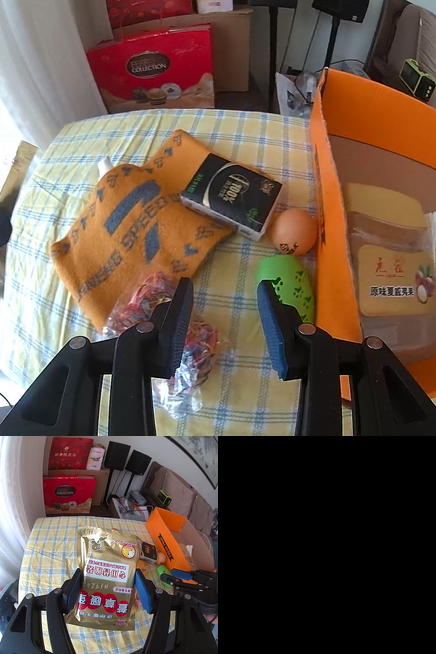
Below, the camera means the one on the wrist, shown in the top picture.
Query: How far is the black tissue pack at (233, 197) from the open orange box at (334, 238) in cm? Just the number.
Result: 8.6
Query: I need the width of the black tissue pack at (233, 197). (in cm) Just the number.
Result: 7.0
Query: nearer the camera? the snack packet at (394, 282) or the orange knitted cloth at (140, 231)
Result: snack packet
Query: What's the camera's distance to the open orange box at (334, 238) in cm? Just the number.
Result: 11.8
